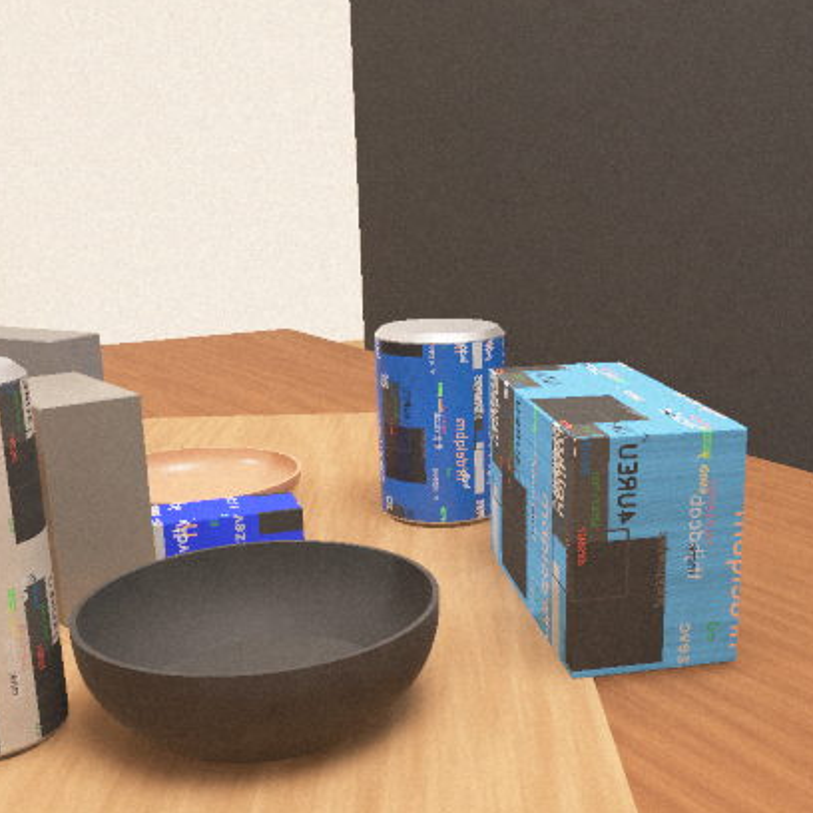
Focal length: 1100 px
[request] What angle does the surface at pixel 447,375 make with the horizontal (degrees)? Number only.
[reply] 90
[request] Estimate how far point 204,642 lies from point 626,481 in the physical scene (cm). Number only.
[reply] 18.5
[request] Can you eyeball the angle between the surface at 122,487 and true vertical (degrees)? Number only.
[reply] 0
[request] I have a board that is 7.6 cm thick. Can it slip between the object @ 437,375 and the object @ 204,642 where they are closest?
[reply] yep
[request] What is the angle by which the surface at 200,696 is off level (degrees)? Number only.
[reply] 85
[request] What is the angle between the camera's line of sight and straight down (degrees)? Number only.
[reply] 78
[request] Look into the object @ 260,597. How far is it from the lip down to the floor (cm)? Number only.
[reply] 3.7
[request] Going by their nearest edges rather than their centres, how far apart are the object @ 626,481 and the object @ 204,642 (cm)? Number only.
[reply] 5.2
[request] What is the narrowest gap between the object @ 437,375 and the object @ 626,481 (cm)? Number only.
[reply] 4.4
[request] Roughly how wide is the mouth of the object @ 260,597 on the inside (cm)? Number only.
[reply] 12.7
